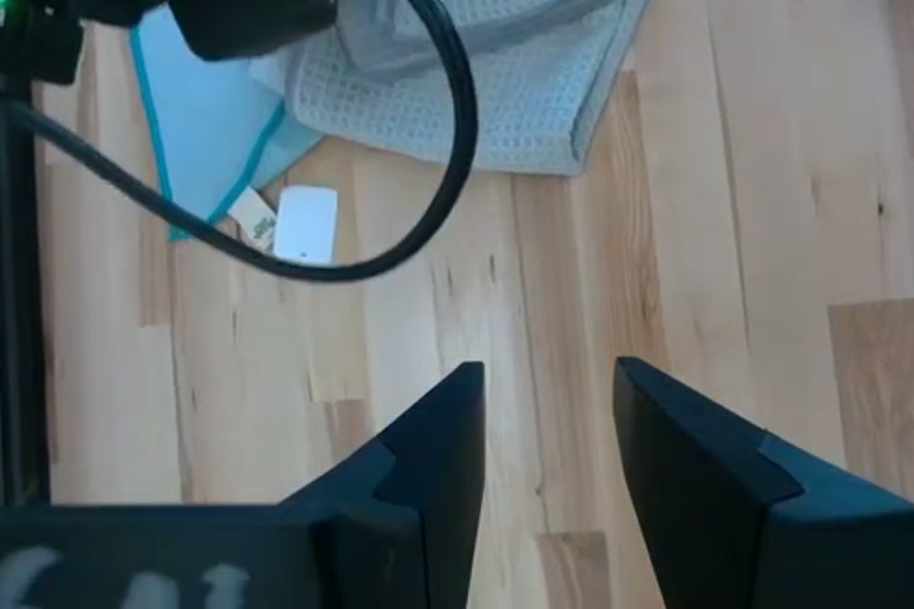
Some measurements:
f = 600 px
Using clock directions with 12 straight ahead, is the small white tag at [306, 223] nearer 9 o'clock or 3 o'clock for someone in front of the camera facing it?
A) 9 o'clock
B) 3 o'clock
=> B
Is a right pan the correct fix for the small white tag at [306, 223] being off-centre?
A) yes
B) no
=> B
